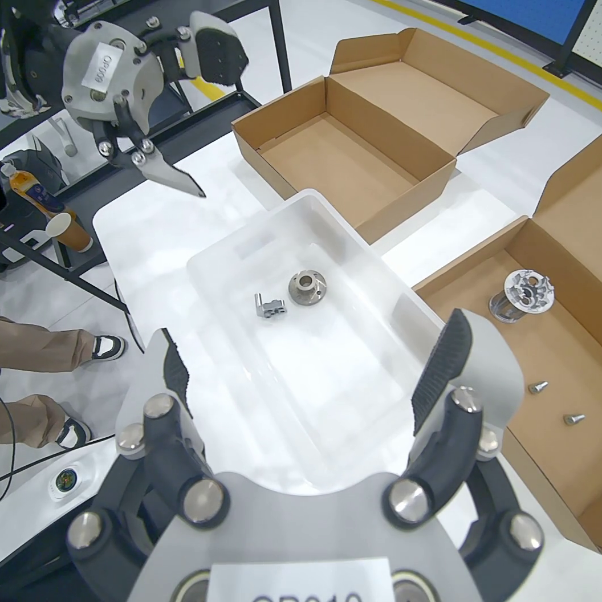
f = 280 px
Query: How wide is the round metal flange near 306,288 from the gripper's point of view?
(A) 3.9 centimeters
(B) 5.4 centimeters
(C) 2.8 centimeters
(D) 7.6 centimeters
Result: (B) 5.4 centimeters
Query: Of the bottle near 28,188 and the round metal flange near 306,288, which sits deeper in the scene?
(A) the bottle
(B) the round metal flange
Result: (A) the bottle
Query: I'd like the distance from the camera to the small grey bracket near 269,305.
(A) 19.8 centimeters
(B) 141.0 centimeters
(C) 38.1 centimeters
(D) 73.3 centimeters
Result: (C) 38.1 centimeters
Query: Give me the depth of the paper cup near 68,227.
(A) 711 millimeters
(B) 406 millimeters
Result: (A) 711 millimeters
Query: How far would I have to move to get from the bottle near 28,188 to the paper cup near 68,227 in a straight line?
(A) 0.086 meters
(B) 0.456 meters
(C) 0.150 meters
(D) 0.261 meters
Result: (C) 0.150 meters
